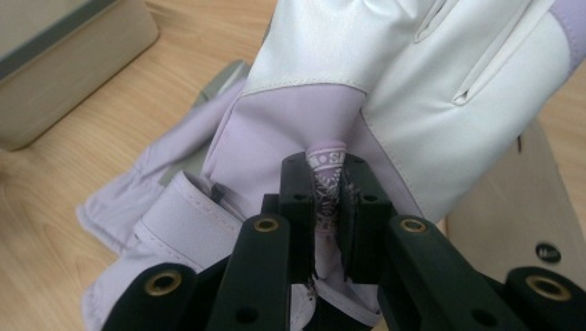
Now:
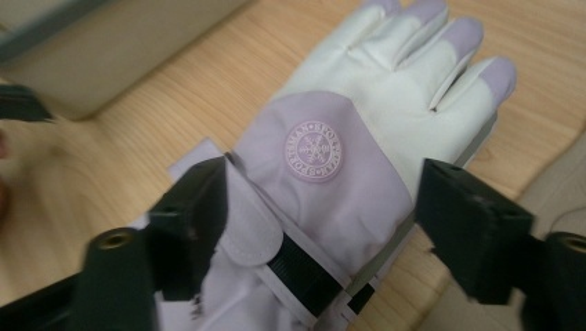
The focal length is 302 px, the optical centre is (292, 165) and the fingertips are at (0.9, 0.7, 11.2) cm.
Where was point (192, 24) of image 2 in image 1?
[102, 67]
